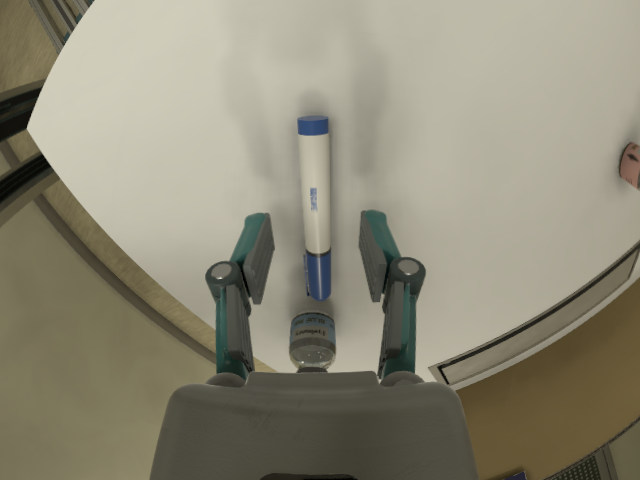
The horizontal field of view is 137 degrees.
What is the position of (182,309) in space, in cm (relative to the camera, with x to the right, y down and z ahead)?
(-81.4, 41.2, 140.0)

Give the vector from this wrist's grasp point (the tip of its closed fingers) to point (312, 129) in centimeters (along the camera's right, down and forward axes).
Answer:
(-0.2, -5.9, -0.7)

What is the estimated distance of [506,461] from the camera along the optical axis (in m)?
0.292

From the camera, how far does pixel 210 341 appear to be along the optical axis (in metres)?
1.595

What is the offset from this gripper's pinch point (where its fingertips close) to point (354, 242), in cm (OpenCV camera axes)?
(2.7, 0.0, 5.6)

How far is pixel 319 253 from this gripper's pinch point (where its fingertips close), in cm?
4.1

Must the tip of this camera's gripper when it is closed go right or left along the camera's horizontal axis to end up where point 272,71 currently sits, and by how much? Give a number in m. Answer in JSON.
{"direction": "left", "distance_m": 0.024}

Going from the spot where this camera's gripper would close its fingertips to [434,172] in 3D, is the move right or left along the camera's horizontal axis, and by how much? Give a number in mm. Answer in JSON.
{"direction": "right", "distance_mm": 77}

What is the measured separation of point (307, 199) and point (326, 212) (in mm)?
15

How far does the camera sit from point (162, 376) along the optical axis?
1.237m

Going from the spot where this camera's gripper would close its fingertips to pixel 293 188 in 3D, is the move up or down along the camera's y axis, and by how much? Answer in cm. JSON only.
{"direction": "up", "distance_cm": 3.5}

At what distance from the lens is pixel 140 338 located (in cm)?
123.5

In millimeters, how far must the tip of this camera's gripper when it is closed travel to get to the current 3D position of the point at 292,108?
77

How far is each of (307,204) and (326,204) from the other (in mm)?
11

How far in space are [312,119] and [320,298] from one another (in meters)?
0.130

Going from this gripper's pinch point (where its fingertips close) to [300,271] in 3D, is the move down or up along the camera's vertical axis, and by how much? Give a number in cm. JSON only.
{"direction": "down", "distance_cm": 2.3}

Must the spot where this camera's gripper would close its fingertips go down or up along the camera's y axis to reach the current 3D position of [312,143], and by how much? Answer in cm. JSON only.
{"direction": "up", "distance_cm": 5.3}

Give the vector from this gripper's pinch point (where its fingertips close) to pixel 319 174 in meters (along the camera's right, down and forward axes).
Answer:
(0.002, -0.038, 0.008)

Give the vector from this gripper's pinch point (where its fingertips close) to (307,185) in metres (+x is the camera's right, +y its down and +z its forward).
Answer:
(-0.005, -0.033, 0.013)

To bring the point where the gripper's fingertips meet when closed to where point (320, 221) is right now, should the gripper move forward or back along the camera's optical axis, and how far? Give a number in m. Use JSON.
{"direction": "forward", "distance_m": 0.026}
